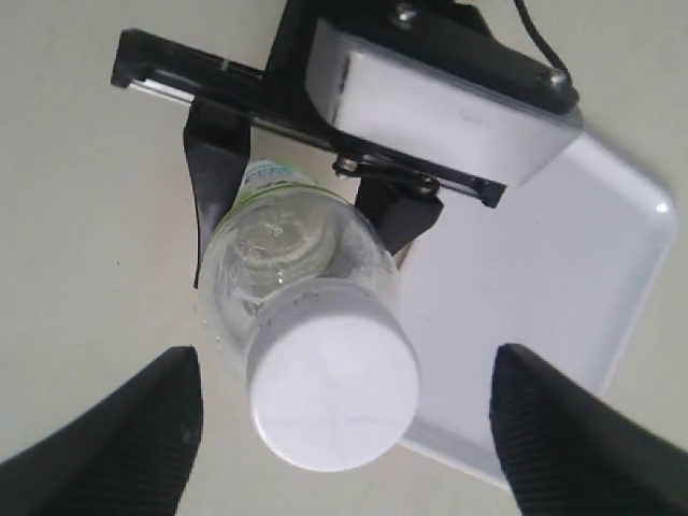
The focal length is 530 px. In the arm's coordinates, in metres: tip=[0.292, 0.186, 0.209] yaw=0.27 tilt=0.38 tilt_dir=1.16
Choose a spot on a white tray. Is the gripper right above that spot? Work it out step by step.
White tray: at (550, 271)
Going straight down, the gripper lands at: (349, 385)
Gap right in the picture ≈ 0.229 m
Gap up in the picture ≈ -0.009 m, ignoring height (the point only appears above the landing spot because of the viewpoint)
Picture right, in the arm's axes = (cos(yaw), sin(yaw)) = (cos(0.27), sin(0.27)) = (0.964, 0.267)
Picture up, in the arm's axes = (-sin(yaw), cos(yaw)) = (-0.267, 0.964)
Move = gap right * picture right + gap up * picture up = 0.229 * (0.964, 0.267) + (-0.009) * (-0.267, 0.964) = (0.223, 0.052) m
New position = tip + move = (0.292, 0.186) + (0.223, 0.052) = (0.515, 0.238) m
Length of the move = sqrt(0.223^2 + 0.052^2) = 0.229 m
Lined up (within 0.02 m)? 0.229 >= 0.02, so no
